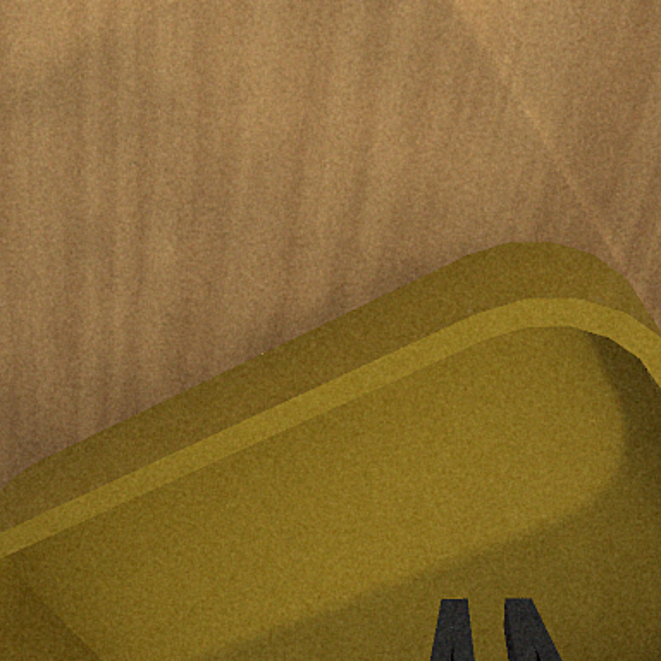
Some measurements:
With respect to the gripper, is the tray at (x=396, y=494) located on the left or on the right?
left
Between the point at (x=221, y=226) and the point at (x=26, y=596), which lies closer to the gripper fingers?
the point at (x=221, y=226)
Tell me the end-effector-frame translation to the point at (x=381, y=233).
left: 15 millimeters, up: 34 millimeters, forward: 62 millimeters
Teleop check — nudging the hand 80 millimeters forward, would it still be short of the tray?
no
